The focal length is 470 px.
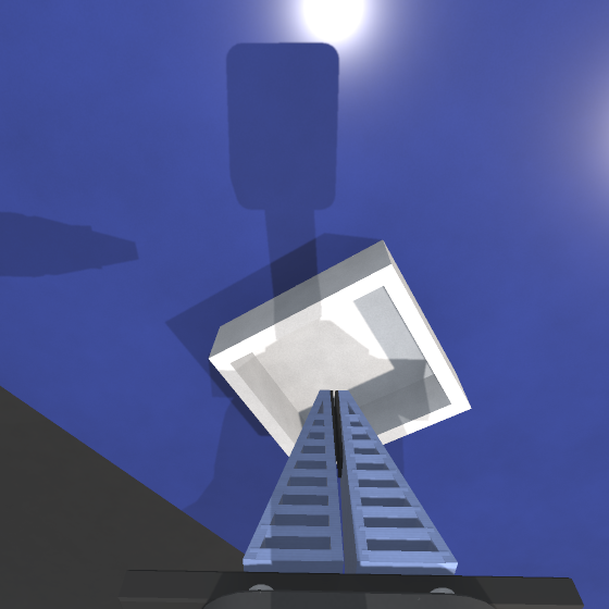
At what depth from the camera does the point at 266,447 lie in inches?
11.82

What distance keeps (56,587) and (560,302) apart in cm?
226.7

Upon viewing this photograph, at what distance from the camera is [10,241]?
24.0 cm

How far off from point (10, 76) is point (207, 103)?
0.085m

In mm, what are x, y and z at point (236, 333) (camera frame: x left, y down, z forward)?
(34, 15, 239)

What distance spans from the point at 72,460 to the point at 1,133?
1585 mm

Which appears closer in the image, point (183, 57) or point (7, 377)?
point (183, 57)

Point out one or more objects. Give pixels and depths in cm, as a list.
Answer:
- tray (342, 352): 26.2 cm

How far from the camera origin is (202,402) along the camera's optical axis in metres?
0.285

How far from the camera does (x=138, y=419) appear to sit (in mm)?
292

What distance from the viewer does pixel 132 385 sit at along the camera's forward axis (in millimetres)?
280

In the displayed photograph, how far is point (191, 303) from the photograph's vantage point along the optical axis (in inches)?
9.99

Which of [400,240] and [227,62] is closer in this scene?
[227,62]

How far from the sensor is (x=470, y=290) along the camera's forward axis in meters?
0.246

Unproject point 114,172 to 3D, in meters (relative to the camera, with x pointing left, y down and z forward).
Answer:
(0.089, -0.062, 0.222)

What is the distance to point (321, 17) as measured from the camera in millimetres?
192

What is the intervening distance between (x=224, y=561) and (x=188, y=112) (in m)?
1.898

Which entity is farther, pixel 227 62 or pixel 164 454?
pixel 164 454
